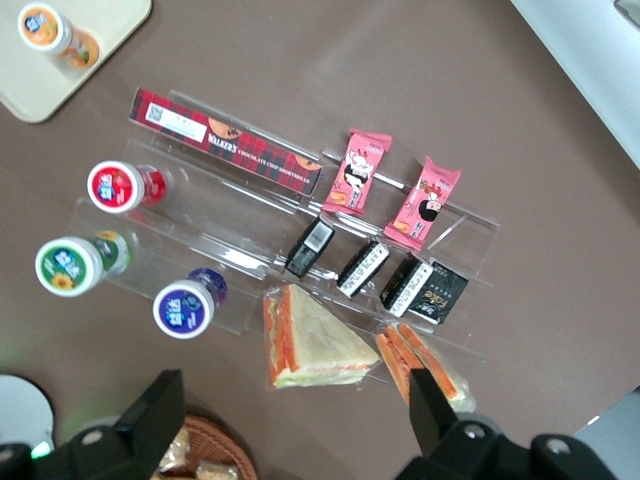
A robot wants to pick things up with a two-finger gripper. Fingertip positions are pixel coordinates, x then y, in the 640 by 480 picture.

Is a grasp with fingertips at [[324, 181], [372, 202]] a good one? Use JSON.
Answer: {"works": false, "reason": "blocked"}

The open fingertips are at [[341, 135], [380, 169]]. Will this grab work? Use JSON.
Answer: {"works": true}

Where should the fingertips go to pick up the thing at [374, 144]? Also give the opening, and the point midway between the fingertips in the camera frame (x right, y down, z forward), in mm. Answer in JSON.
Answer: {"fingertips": [[336, 147], [382, 176]], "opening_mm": 77, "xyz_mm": [49, -111, 543]}

